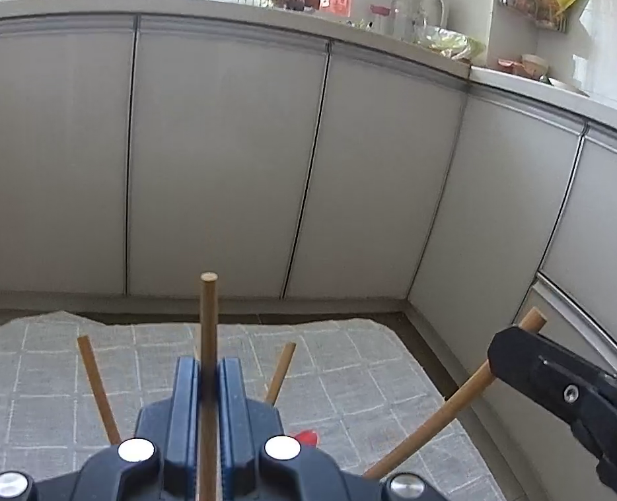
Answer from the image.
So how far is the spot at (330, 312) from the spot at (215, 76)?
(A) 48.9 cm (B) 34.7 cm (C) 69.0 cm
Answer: C
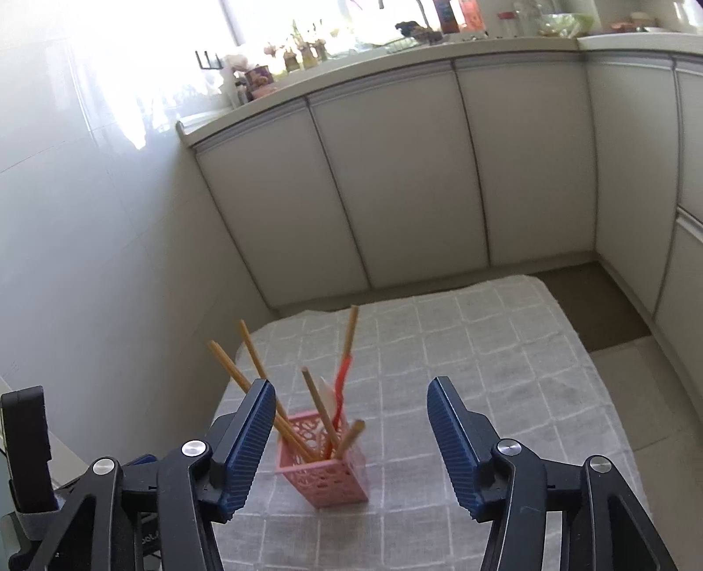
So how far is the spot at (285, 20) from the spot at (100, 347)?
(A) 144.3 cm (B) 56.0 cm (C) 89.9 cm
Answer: A
